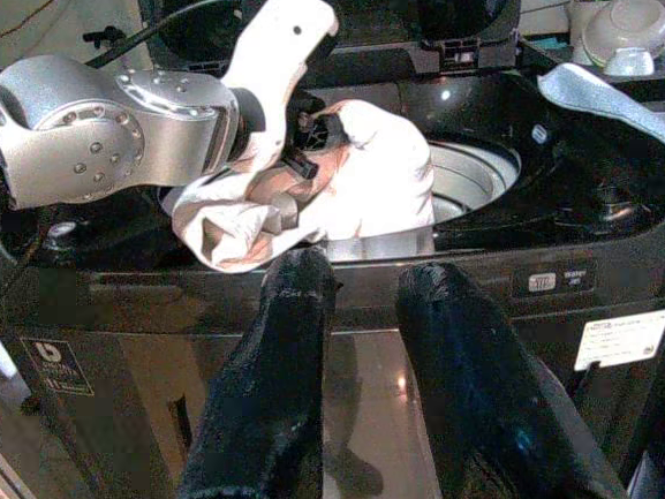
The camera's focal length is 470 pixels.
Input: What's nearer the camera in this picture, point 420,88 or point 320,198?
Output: point 320,198
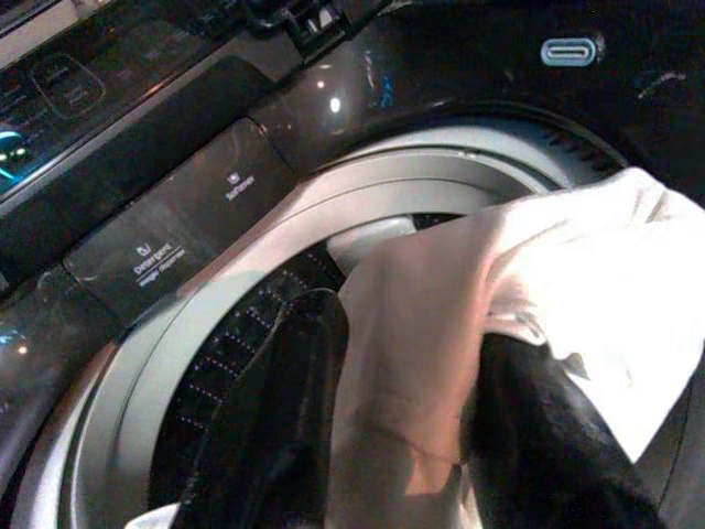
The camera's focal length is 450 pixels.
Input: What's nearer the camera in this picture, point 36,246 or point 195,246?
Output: point 36,246
